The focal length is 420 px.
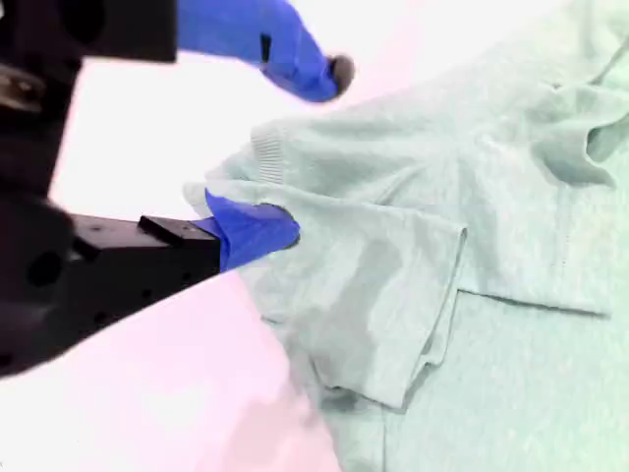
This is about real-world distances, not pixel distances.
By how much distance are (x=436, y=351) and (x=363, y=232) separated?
0.171 feet

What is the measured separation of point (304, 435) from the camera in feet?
0.557

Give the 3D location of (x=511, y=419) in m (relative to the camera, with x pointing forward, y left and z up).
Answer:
(0.130, -0.053, -0.064)

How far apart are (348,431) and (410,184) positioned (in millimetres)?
99

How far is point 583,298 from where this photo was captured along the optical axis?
125 mm

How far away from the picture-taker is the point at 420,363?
0.465 feet

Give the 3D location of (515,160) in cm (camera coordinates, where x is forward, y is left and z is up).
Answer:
(14.2, -5.9, 2.4)

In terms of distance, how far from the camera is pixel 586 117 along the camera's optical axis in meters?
0.131

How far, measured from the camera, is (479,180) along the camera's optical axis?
0.466ft

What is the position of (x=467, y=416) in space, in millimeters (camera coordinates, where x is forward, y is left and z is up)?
(136, -41, -66)

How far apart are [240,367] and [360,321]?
7.4 cm

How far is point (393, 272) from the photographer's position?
151mm

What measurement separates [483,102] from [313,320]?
10.7cm

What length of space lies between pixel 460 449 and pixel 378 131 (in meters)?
0.121

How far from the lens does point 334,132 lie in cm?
16.5

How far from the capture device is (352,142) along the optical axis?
6.40 inches

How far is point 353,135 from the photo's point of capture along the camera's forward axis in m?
0.163

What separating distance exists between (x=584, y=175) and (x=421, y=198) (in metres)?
0.050
